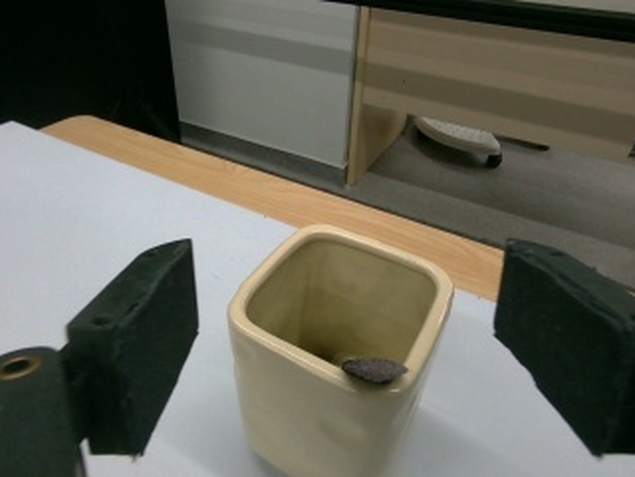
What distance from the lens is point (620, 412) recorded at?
0.228ft

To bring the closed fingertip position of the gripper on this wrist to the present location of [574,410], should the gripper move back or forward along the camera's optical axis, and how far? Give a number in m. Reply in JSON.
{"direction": "back", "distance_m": 0.034}

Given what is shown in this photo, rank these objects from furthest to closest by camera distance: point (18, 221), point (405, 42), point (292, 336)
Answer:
point (405, 42) > point (18, 221) > point (292, 336)

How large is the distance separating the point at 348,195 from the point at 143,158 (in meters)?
1.12

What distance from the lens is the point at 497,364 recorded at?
11.18 inches

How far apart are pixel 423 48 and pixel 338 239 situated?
1203 mm

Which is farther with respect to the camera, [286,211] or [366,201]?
[366,201]

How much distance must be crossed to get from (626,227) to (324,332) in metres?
1.66

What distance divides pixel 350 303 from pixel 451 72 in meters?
1.19

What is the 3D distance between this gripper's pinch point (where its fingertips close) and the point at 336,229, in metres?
0.10

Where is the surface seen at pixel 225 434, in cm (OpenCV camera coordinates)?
(-5.2, 11.0, 24.0)

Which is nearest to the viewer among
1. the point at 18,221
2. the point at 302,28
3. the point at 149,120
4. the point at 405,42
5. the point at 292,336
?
the point at 292,336

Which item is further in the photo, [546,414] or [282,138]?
[282,138]

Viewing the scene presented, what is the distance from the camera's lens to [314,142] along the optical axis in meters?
1.59

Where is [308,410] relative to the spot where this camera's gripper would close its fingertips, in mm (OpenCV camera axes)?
(-11, 60, 54)

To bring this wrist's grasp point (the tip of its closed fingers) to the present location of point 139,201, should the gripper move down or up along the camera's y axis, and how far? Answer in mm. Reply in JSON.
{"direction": "up", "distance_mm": 43}

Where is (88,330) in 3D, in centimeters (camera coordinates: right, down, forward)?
(-3.4, 1.4, 6.4)

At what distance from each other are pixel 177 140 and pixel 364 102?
0.73 m

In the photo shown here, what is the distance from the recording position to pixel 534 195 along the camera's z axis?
1.66 meters

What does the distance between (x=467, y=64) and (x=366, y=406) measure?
49.46 inches

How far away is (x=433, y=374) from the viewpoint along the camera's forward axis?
0.28 metres

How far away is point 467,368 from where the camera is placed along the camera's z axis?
28.1 centimetres

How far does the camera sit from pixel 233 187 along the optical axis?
0.48 meters

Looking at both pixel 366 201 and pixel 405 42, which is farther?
pixel 366 201

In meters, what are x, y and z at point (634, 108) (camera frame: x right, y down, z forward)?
(0.786, -0.323, 1.075)

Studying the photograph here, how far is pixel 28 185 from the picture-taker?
1.430ft

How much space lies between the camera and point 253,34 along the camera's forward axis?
4.834 feet
